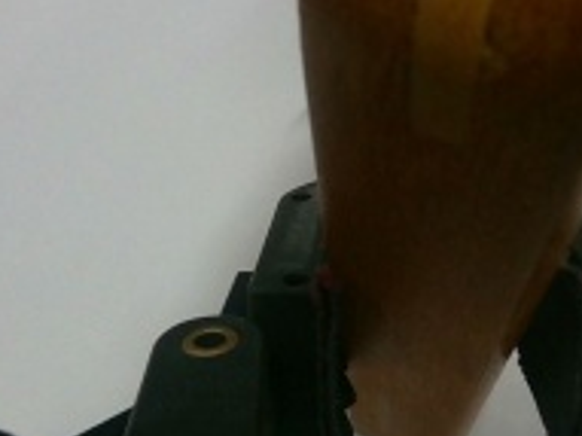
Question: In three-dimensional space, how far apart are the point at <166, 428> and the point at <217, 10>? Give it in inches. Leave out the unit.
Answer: 7.6

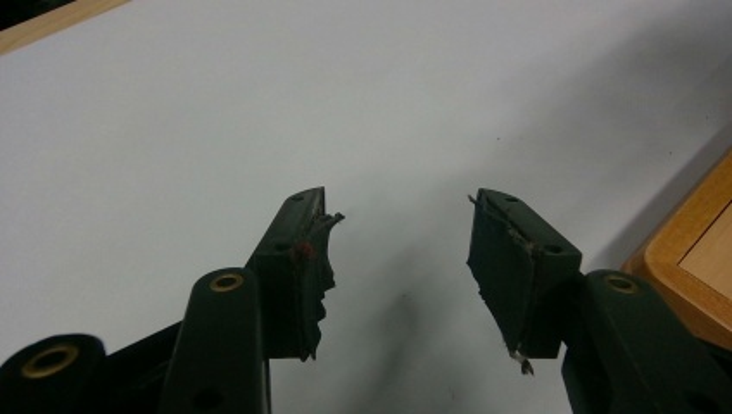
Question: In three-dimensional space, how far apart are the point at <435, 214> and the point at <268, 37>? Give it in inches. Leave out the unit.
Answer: 6.3

